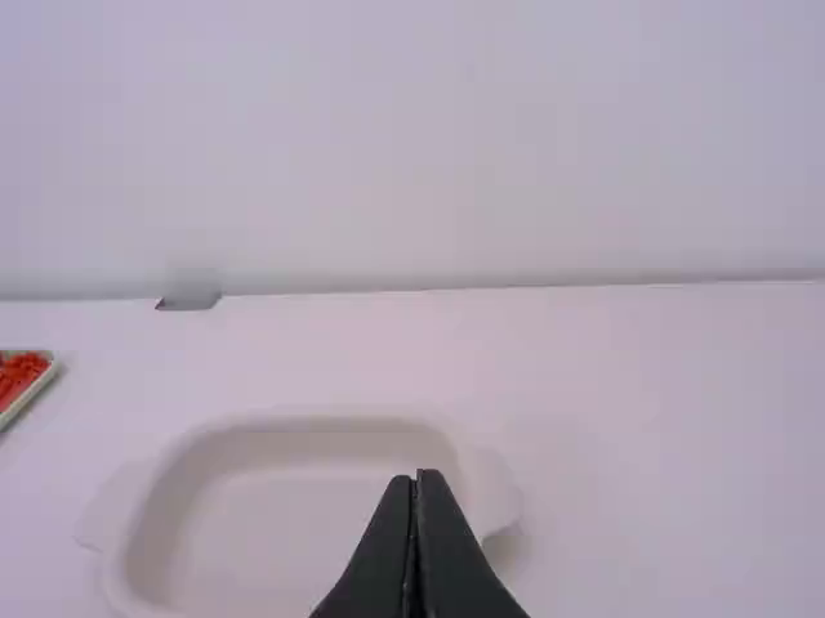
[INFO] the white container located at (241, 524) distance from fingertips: 0.263 m
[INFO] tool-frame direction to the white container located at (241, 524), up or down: down
